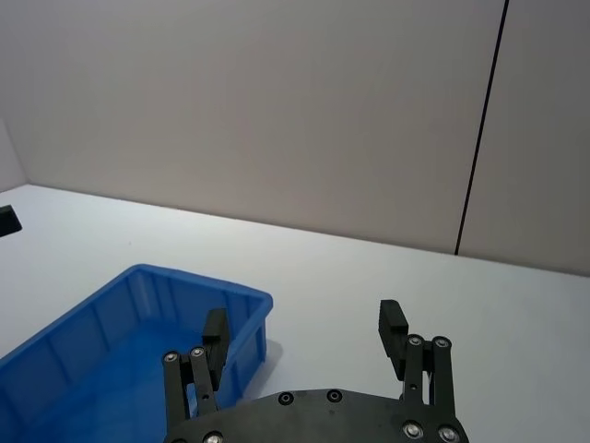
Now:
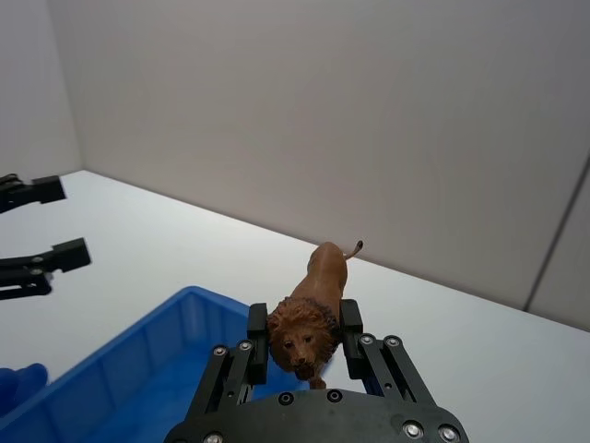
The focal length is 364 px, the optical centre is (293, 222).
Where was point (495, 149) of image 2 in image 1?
[407, 110]
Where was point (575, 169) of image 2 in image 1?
[475, 118]
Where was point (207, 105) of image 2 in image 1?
[142, 102]
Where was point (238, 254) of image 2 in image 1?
[189, 240]
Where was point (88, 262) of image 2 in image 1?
[20, 229]
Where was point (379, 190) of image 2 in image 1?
[313, 162]
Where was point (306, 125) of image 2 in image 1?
[238, 110]
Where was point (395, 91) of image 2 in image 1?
[314, 67]
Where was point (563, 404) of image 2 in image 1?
[486, 322]
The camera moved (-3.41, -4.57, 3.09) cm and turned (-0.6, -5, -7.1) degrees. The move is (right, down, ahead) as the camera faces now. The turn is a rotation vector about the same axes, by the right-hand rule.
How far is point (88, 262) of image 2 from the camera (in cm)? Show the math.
Same point in image 1: (20, 229)
Lens distortion: small
Corrected for the turn = (20, 229) rotated by (0.6, 5, 7.1) degrees = (68, 195)
Shift in y = 195 − 262 = -67 px
Pixels from centre = 195 − 222 = -27 px
Depth = (focal length × move down − pixels from centre × move ahead) / shift = (364 × (-4.57) − (-27) × 3.09) / (-67) = (-1663.48 − (-83.43)) / (-67) = -1580.05 / (-67) = 23.6 cm
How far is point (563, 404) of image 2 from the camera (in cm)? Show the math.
Same point in image 1: (486, 322)
Lens distortion: small
Corrected for the turn = (486, 322) rotated by (0.6, 5, 7.1) degrees = (513, 349)
Shift in y = 349 − 404 = -55 px
Pixels from centre = 349 − 222 = 127 px
Depth = (focal length × move down − pixels from centre × move ahead) / shift = (364 × (-4.57) − 127 × 3.09) / (-55) = (-1663.48 − 392.43) / (-55) = -2055.91 / (-55) = 37.4 cm
